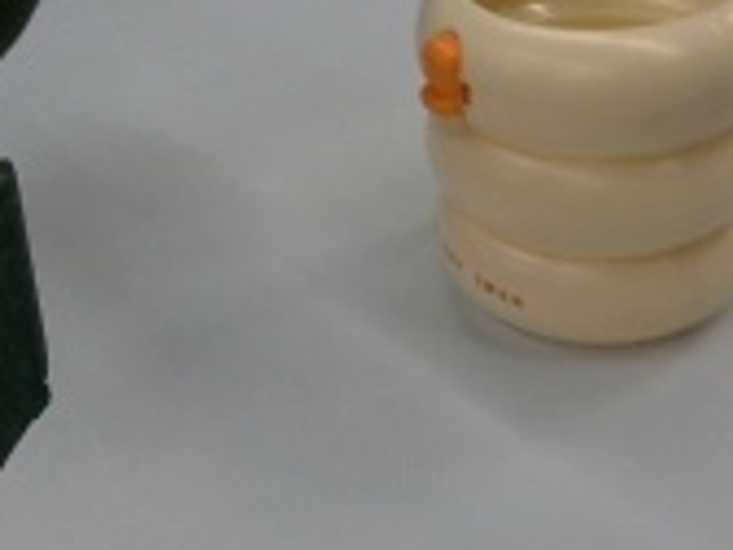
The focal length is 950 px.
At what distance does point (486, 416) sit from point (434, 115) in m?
0.086

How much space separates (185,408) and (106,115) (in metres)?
0.193

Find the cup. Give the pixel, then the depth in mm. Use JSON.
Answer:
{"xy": [608, 124], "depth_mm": 225}

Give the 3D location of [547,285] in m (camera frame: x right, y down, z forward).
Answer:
(0.051, 0.003, 0.264)

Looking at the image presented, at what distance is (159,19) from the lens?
0.505m

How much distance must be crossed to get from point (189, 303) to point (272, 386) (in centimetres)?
5.2

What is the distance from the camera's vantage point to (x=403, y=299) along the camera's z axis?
0.306 meters

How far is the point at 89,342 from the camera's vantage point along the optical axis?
0.310 meters

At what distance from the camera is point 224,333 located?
305 mm

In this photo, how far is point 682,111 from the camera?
224 mm

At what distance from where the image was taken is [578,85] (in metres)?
0.221

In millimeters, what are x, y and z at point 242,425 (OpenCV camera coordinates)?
(-34, 42, 274)

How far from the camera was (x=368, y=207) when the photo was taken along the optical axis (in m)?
0.349

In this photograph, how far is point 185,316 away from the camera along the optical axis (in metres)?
0.314

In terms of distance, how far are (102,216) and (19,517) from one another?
0.448 feet

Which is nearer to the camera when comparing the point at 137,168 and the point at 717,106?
the point at 717,106

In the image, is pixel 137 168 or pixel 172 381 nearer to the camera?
pixel 172 381

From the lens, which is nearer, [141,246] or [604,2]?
[604,2]
